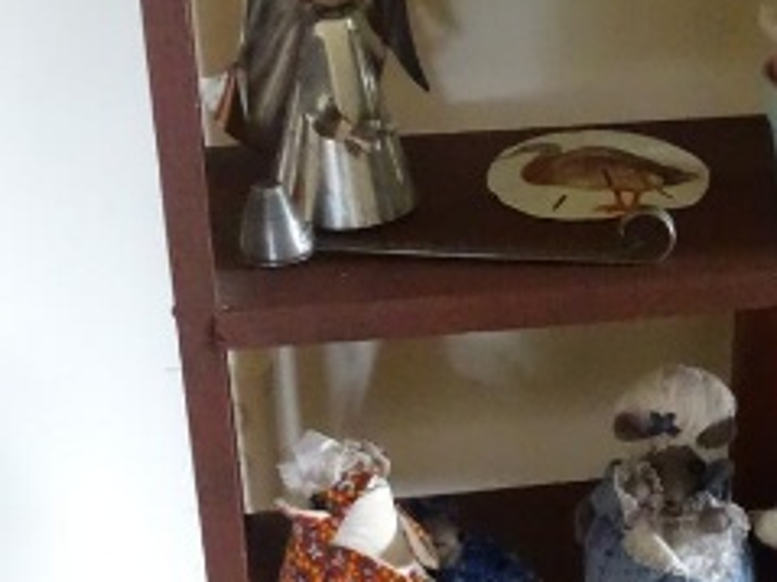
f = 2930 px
Prompt: Tell me the distance from the viewpoint to the metal hook tool.
Response: Looks like 2.04 meters.

Prompt: Tell me the distance from the viewpoint to the metal angel figurine at pixel (320, 95).
Response: Looks like 2.05 meters.

Prompt: Tell me the distance from the viewpoint to the point at (765, 541).
Response: Looks like 2.24 meters.

Prompt: Tell me the distance from the viewpoint to the point at (102, 560).
Response: Looks like 2.49 meters.

